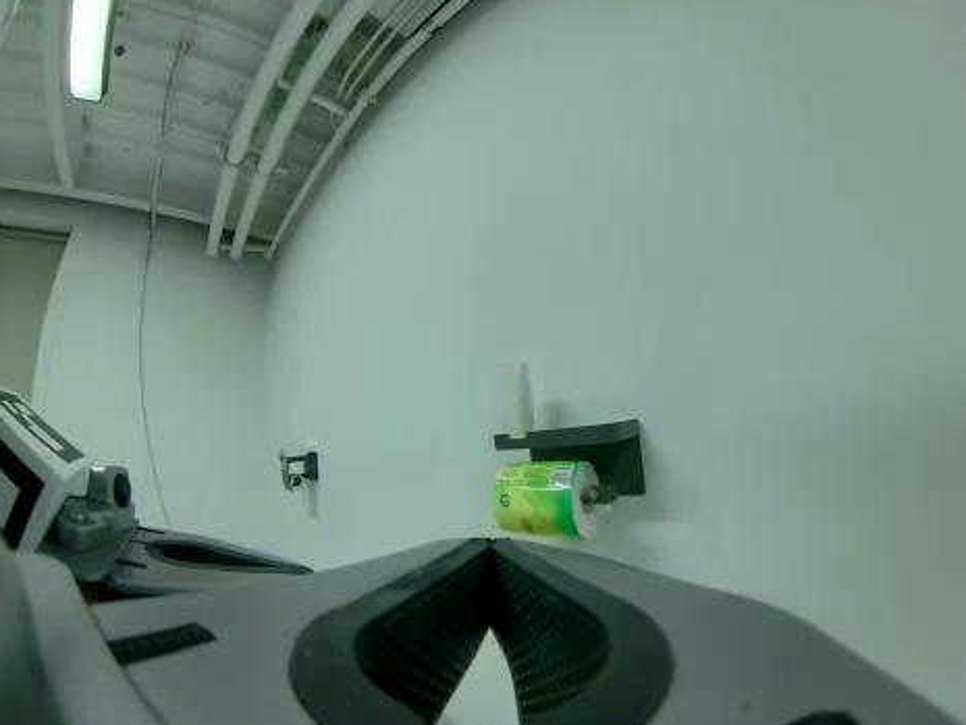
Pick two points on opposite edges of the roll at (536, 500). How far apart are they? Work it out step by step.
True size ≈ 11.6 cm
Endpoints: (493, 500), (597, 500)
Apparent size = 597 − 493 = 104 px
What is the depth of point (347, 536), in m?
0.86
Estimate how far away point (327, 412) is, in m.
1.00
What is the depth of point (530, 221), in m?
0.49
